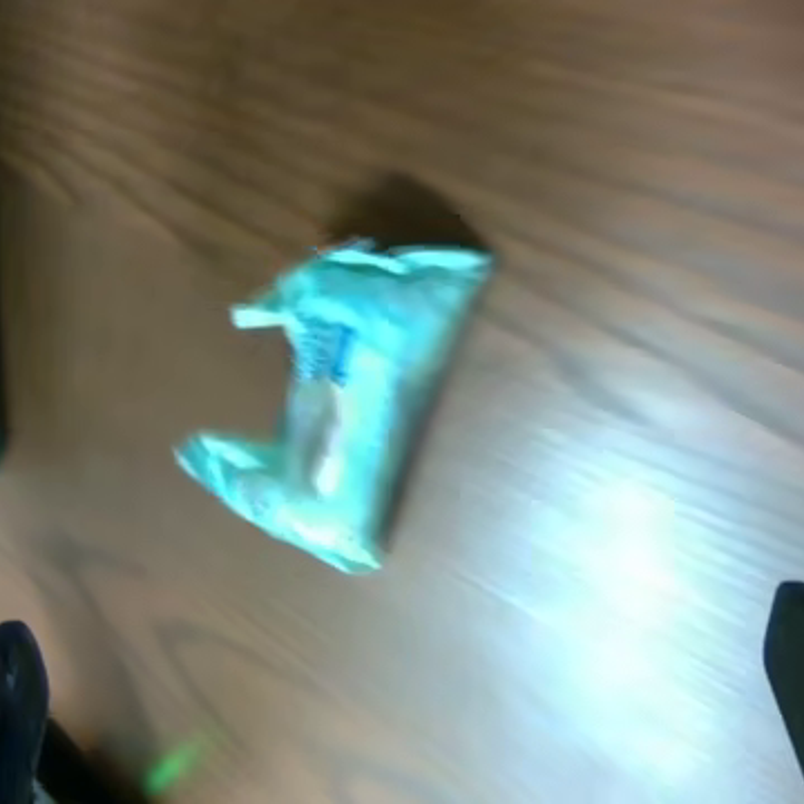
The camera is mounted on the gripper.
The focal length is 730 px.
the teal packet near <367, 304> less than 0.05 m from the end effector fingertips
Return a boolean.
False

